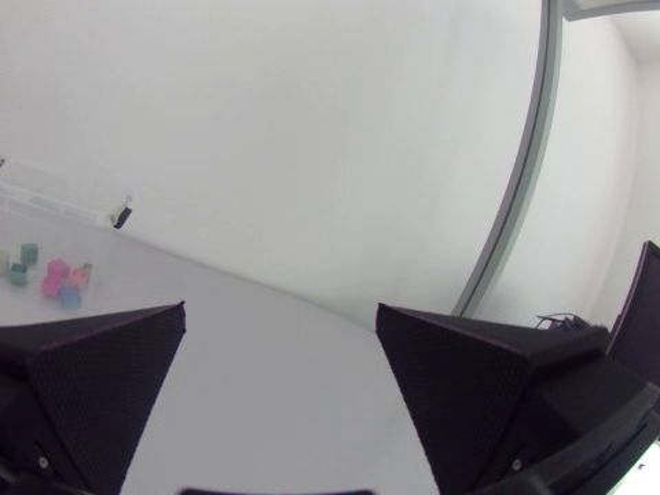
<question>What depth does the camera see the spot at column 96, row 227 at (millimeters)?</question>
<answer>306 mm</answer>
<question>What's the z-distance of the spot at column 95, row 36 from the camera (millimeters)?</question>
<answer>486 mm</answer>
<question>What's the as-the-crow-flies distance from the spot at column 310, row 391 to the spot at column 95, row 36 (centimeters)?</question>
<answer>94.4 cm</answer>
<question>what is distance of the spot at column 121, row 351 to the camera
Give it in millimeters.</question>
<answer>58 mm</answer>
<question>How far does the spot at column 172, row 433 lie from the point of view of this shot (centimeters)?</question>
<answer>27.2 cm</answer>
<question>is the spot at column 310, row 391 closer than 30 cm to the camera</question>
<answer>no</answer>
